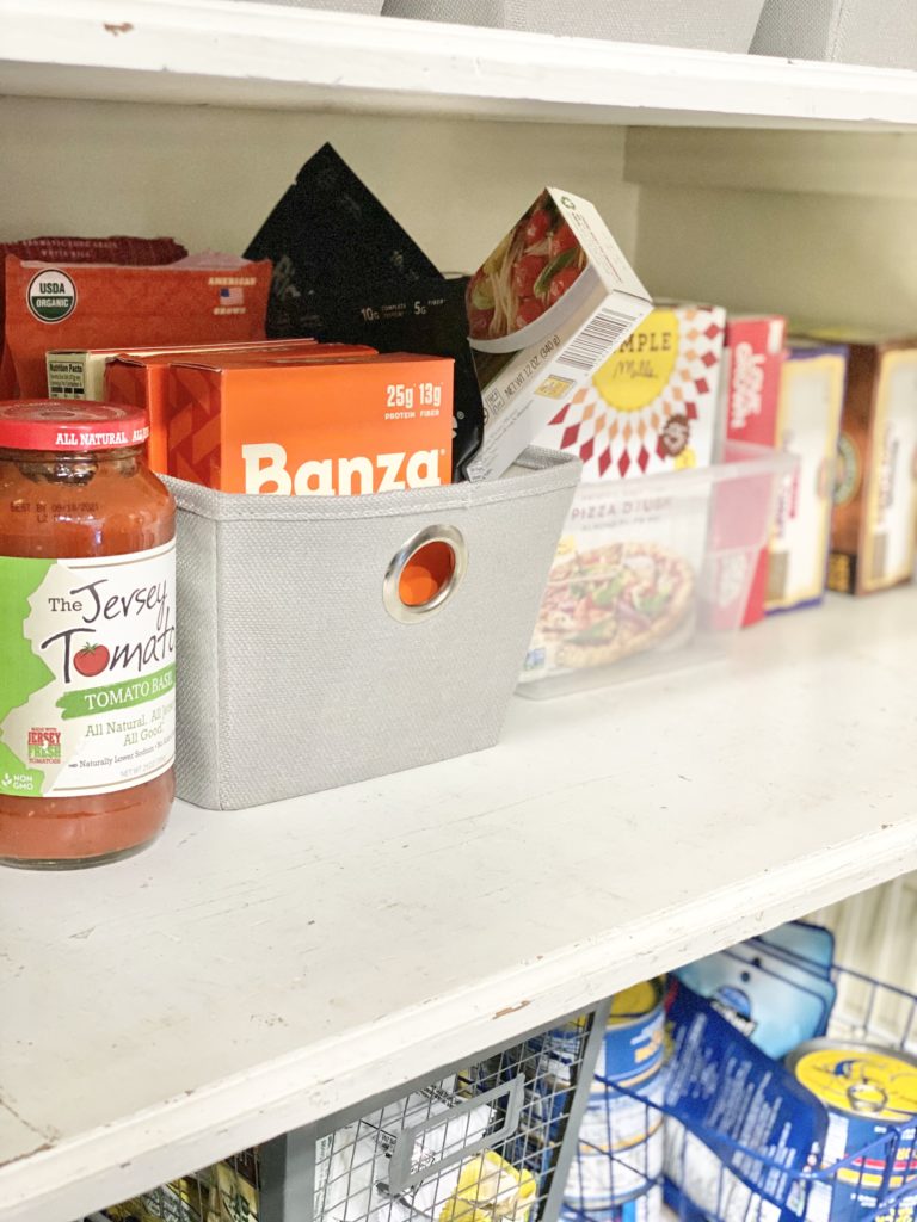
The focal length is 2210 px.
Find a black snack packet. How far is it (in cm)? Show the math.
Location: (364, 284)
Edge pixels: (287, 193), (481, 436)
Size in the image = sqrt((481 - 287)**2 + (436 - 193)**2) = 311 px
Real size ~ 15.6 cm
Depth = focal length * real size / size in the image = 2210 * 15.6 / 311 = 110.9 cm
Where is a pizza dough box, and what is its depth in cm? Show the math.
Location: (634, 499)
Edge pixels: (591, 682), (682, 304)
Size in the image = sqrt((682 - 591)**2 + (682 - 304)**2) = 389 px
Real size ~ 21.7 cm
Depth = focal length * real size / size in the image = 2210 * 21.7 / 389 = 123.3 cm
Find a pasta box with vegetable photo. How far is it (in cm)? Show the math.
Location: (546, 319)
Edge pixels: (490, 477), (588, 202)
Size in the image = sqrt((588 - 490)**2 + (477 - 202)**2) = 292 px
Real size ~ 14.2 cm
Depth = focal length * real size / size in the image = 2210 * 14.2 / 292 = 107.5 cm
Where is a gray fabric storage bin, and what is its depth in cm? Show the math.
Location: (337, 629)
Edge pixels: (179, 714), (567, 508)
Size in the image = sqrt((567 - 179)**2 + (714 - 508)**2) = 439 px
Real size ~ 20.4 cm
Depth = focal length * real size / size in the image = 2210 * 20.4 / 439 = 102.7 cm
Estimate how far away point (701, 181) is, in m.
1.513
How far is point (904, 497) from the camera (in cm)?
144.9
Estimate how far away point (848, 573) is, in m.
1.432
